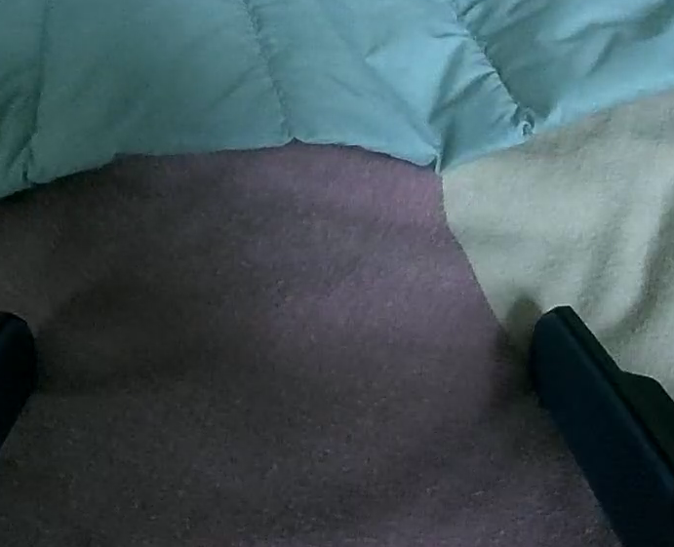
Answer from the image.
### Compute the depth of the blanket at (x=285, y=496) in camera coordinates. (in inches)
~3.9in.

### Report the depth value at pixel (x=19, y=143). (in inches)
~4.5in.

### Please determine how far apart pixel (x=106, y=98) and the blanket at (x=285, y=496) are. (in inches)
~3.4in.

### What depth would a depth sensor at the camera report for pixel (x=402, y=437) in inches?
~4.1in.

